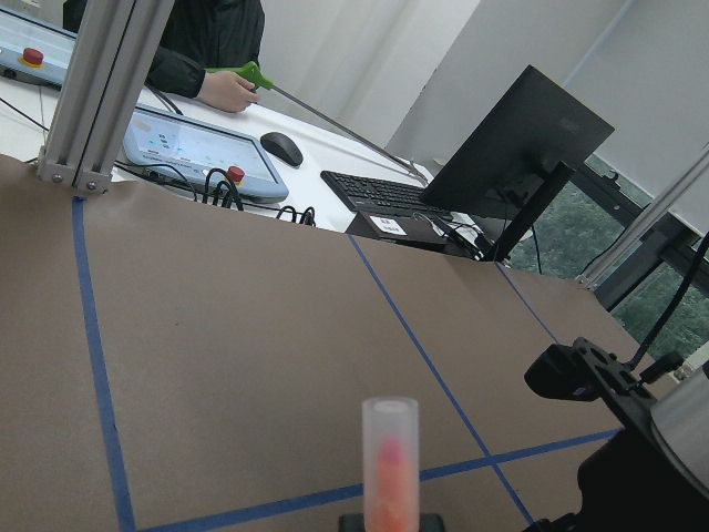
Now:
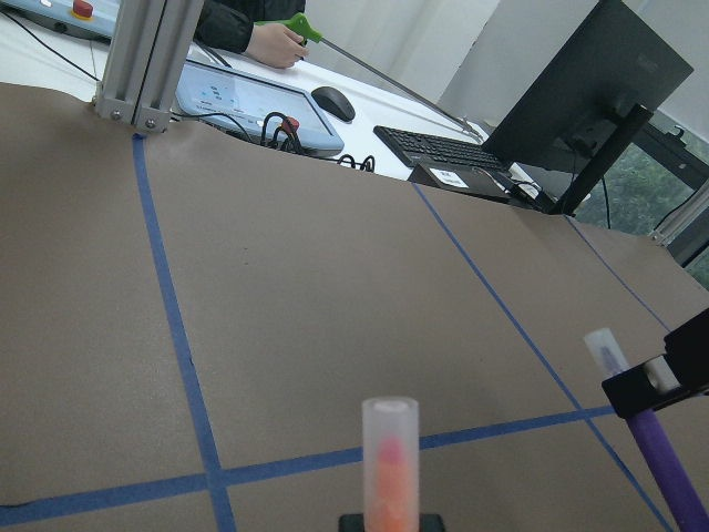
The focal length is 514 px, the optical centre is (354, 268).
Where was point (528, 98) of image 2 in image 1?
[460, 155]
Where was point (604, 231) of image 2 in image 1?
[533, 276]
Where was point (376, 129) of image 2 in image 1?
[322, 173]
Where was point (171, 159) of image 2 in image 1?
[109, 219]
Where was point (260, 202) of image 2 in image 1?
[196, 260]
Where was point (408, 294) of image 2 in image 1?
[333, 348]
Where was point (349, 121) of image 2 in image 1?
[296, 166]
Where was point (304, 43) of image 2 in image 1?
[255, 90]
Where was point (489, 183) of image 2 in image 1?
[427, 229]
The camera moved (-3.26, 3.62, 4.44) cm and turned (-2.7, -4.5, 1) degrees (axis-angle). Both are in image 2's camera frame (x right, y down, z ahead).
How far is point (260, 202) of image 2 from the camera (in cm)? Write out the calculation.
Same point in image 1: (196, 260)
Lens distortion: small
Corrected for the turn = (196, 260) rotated by (2.7, 4.5, -1) degrees = (239, 239)
Parallax in y = 239 - 202 = 37 px
Pixels from centre = 239 - 268 = -29 px
Depth = (focal length * move down - pixels from centre * move ahead) / parallax = (514 * 3.62 - (-29) * 4.44) / 37 = (1860.68 - (-128.76)) / 37 = 1989.44 / 37 = 53.8 cm
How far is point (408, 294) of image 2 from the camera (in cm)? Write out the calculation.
Same point in image 1: (333, 348)
Lens distortion: small
Corrected for the turn = (333, 348) rotated by (2.7, 4.5, -1) degrees = (375, 323)
Parallax in x = 375 - 408 = -33 px
Pixels from centre = 375 - 354 = 21 px
Depth = (focal length * move right - pixels from centre * move ahead) / parallax = (514 * (-3.26) - 21 * 4.44) / (-33) = (-1675.64 - 93.24) / (-33) = -1768.88 / (-33) = 53.6 cm
